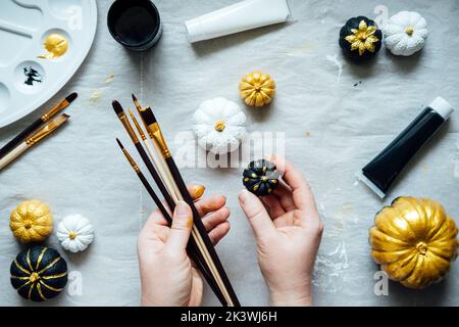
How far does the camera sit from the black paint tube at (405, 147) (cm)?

Around 95.1 cm.

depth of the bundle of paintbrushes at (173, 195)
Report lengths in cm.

I'd estimate 89.7 cm.

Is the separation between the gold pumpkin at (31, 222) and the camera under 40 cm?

no

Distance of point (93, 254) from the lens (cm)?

That's 97.1 cm.

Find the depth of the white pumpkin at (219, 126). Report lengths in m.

I'd estimate 0.938 m.

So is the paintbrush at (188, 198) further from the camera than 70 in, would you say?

no

